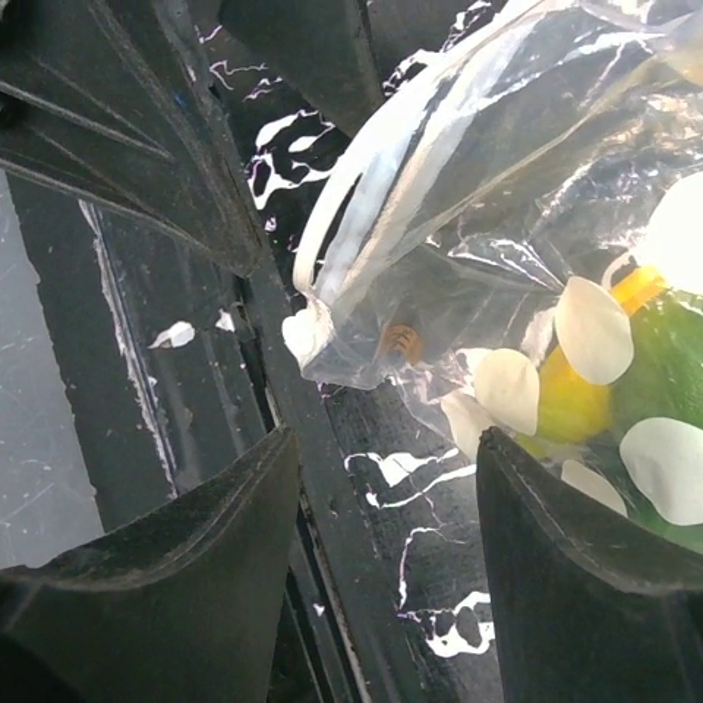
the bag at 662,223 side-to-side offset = right 6.4 cm
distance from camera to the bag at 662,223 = 14.4 cm
